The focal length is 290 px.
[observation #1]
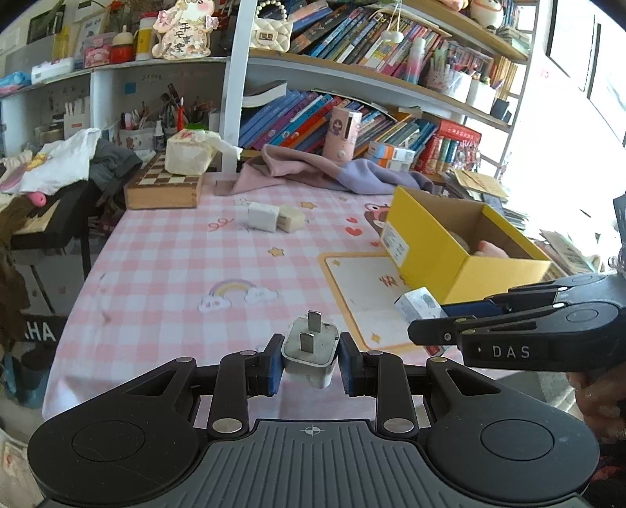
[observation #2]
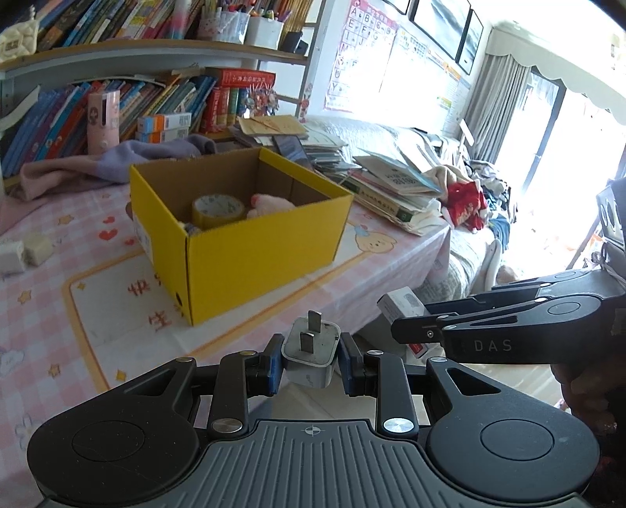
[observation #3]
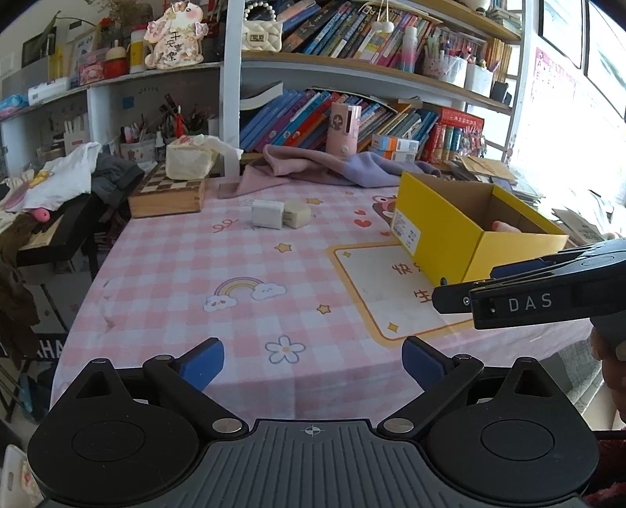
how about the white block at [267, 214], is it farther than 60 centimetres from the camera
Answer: Nope
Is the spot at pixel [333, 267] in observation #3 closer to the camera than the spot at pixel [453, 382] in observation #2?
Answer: Nope
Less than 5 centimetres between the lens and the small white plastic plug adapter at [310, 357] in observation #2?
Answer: Nope
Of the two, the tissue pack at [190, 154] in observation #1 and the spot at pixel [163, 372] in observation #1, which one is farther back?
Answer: tissue pack at [190, 154] in observation #1
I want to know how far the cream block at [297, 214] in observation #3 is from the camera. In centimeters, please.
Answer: 50
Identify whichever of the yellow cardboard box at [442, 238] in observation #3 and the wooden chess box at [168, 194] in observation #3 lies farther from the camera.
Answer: wooden chess box
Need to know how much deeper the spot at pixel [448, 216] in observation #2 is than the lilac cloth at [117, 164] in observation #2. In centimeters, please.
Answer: 109
